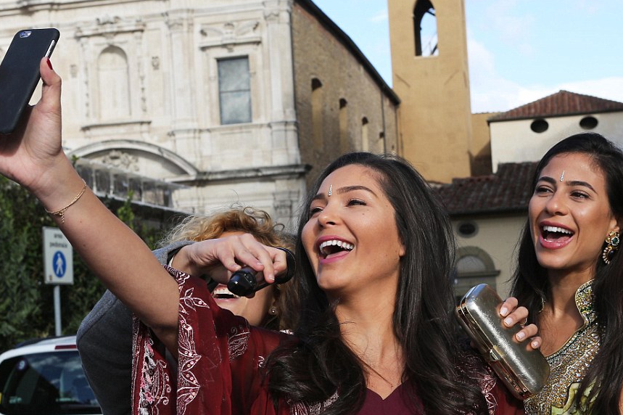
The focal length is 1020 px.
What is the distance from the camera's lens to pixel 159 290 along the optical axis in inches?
86.6

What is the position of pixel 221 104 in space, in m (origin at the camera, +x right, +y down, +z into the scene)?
(-2.79, -3.21, 31.56)

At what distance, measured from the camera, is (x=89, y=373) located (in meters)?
2.60

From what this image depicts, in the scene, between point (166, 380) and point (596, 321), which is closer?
point (166, 380)

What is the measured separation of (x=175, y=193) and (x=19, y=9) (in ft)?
26.5

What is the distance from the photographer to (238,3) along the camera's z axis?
102ft

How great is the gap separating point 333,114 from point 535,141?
8606 millimetres

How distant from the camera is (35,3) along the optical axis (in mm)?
32115

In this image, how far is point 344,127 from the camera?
126 ft

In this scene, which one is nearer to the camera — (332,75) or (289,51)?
(289,51)

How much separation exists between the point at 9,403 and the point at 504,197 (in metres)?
21.2

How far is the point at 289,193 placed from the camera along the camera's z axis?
30.6m

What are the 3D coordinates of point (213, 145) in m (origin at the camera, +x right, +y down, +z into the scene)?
(-3.01, -1.90, 31.24)

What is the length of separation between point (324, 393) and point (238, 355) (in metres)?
0.23

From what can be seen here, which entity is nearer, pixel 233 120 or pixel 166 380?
pixel 166 380

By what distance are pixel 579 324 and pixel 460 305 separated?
32.8 inches

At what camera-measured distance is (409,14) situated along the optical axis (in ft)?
152

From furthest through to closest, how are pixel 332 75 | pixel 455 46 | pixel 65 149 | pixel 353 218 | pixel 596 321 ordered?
pixel 455 46 > pixel 332 75 > pixel 65 149 > pixel 596 321 > pixel 353 218

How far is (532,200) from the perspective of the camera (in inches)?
131

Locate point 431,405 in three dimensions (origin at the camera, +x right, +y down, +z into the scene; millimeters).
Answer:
(291, 477, 2462)

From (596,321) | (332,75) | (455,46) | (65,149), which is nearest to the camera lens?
(596,321)

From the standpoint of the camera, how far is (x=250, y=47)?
3103 cm

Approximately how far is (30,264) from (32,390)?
8.64 metres
